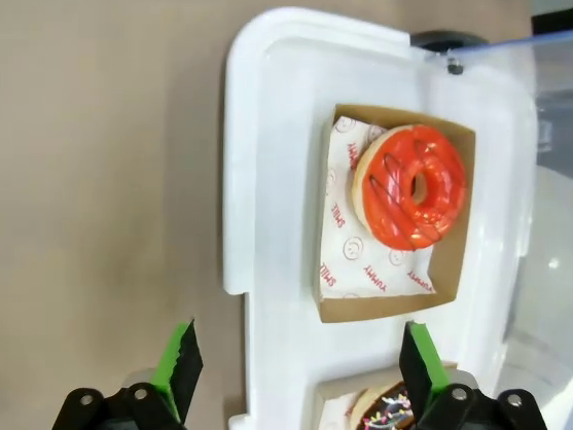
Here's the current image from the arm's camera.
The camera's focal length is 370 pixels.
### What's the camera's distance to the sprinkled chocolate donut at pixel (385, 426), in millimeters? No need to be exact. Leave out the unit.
276

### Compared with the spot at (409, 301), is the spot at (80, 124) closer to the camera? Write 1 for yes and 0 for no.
1

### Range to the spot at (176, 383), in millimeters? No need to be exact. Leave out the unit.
105

